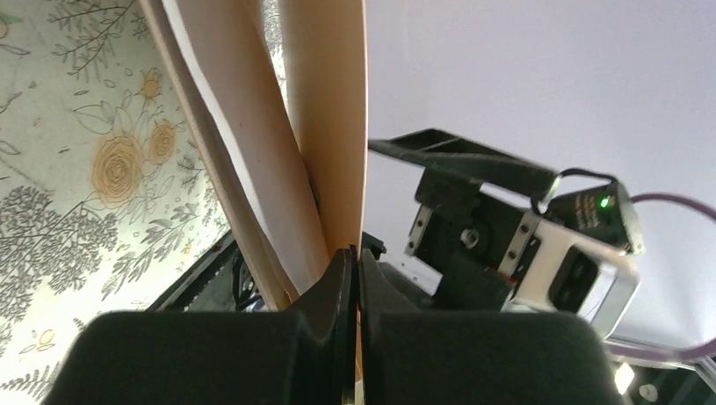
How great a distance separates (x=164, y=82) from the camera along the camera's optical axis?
0.783 feet

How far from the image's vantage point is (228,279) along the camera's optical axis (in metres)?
0.404

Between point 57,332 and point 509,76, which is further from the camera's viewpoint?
point 509,76

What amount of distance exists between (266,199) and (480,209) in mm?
176

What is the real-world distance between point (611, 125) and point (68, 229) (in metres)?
0.812

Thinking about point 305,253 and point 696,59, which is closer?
point 305,253

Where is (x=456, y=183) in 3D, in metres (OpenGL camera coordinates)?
(0.074, 0.014, -0.282)

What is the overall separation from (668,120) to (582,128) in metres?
0.145

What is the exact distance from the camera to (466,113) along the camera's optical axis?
72.3 centimetres

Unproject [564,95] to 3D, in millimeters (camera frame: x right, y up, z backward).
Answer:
(379, 197, -686)

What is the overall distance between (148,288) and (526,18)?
698 mm

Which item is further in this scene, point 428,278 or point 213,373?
point 428,278

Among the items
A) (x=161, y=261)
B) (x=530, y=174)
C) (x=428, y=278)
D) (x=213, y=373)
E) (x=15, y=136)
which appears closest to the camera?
(x=213, y=373)

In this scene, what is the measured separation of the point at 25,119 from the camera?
154 millimetres

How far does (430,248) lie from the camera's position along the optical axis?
312mm

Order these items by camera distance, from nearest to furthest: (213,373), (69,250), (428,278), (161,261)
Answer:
(213,373)
(69,250)
(161,261)
(428,278)

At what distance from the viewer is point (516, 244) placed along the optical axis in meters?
0.253

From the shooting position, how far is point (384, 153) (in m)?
0.242

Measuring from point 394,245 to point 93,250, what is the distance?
0.694 meters

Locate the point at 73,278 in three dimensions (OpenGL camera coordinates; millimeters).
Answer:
(-147, -40, -194)

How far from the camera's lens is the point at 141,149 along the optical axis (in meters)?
0.228

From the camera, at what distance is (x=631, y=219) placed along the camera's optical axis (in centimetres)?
27.9

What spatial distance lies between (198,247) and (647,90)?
2.535 ft
